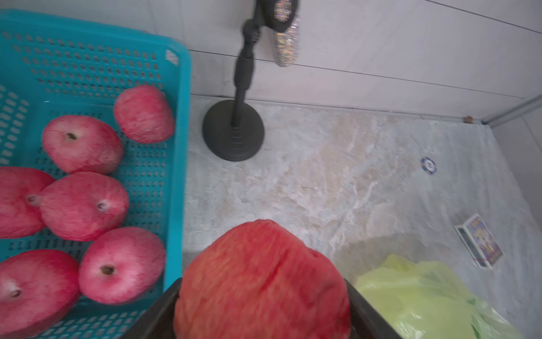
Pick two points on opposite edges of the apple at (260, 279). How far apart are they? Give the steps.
True span ~ 6.0 cm
Edge pixels: (183, 279), (343, 279)
Span in the image = 343 - 183 = 160 px
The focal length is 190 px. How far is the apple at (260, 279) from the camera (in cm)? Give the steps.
Depth = focal length * true span / span in the image = 190 * 6.0 / 160 = 7.1 cm
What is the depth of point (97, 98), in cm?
29.2
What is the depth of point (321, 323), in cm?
6.1
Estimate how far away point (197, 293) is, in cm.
6.5
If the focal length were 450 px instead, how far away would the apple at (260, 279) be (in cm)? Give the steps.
Depth = focal length * true span / span in the image = 450 * 6.0 / 160 = 16.9 cm
